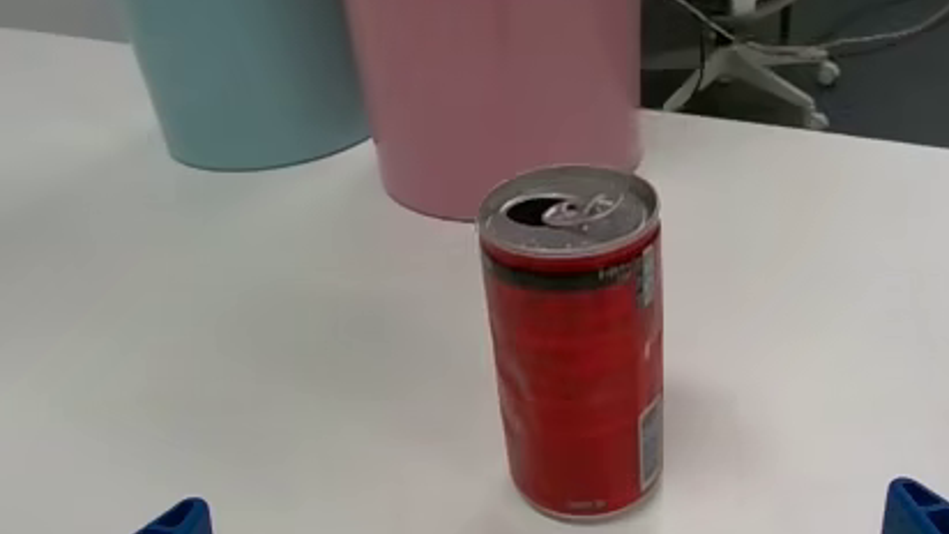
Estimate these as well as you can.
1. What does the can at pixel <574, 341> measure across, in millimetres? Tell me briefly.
Side to side, the width of the can at pixel <574, 341> is about 50mm.
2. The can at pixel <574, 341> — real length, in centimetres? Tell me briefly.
Taking its longest dimension, the can at pixel <574, 341> measures about 11.0cm.
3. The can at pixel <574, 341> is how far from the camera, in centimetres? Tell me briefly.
The can at pixel <574, 341> sits 25.0cm from the camera.
